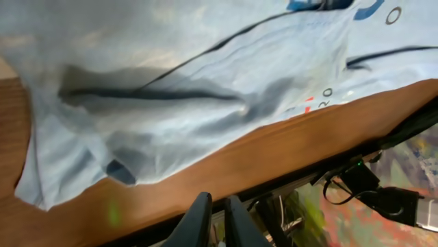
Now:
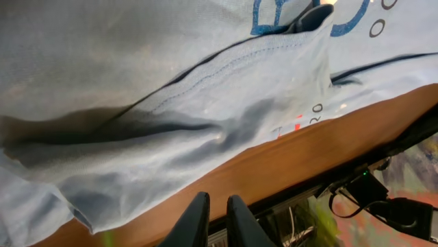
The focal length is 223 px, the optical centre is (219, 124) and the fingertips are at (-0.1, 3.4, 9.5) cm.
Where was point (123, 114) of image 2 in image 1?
[166, 76]
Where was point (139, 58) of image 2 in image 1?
[191, 21]
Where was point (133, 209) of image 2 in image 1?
[165, 169]
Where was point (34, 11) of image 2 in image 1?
out of view
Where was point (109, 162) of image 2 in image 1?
[150, 121]
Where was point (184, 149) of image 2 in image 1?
[212, 117]
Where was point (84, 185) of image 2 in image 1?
[125, 141]
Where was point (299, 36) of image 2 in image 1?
[330, 14]
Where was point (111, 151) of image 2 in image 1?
[157, 109]
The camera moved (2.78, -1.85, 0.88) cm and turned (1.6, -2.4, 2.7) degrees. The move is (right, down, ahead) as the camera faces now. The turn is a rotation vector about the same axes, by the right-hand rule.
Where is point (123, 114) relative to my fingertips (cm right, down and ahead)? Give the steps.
Same point in image 1: (166, 76)
Lens distortion: small
With the camera's turn undone = (166, 76) rotated by (-1.6, 2.4, -2.7) degrees = (174, 85)
Parallax in x = 174 - 123 = 51 px
Pixels from centre = 174 - 219 = -45 px
Depth = (focal length * move right - pixels from centre * move ahead) / parallax = (223 * 2.78 - (-45) * 0.88) / 51 = (619.94 - (-39.6)) / 51 = 659.54 / 51 = 12.9 cm
Right of the camera = (x - centre x) * depth / focal length = (123 - 219) * 12.9 / 223 = -5.6 cm
Down from the camera = (y - centre y) * depth / focal length = (114 - 124) * 12.9 / 223 = -0.6 cm
Offset = (right, down, depth) - fingertips = (-5.6, -0.6, 12.9) - (-0.1, 3.4, 9.5) = (-5.5, -4.0, 3.4) cm
Would closing now pinch that exact spot? no
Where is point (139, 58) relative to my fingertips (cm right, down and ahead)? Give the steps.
Same point in image 1: (191, 21)
Lens distortion: small
With the camera's turn undone = (191, 21) rotated by (-1.6, 2.4, -2.7) degrees = (196, 30)
Parallax in x = 196 - 139 = 57 px
Pixels from centre = 196 - 219 = -23 px
Depth = (focal length * move right - pixels from centre * move ahead) / parallax = (223 * 2.78 - (-23) * 0.88) / 57 = (619.94 - (-20.24)) / 57 = 640.18 / 57 = 11.2 cm
Right of the camera = (x - centre x) * depth / focal length = (139 - 219) * 11.2 / 223 = -4.0 cm
Down from the camera = (y - centre y) * depth / focal length = (58 - 124) * 11.2 / 223 = -3.3 cm
Offset = (right, down, depth) - fingertips = (-4.0, -3.3, 11.2) - (-0.1, 3.4, 9.5) = (-3.9, -6.7, 1.7) cm
Would closing now pinch that exact spot? no
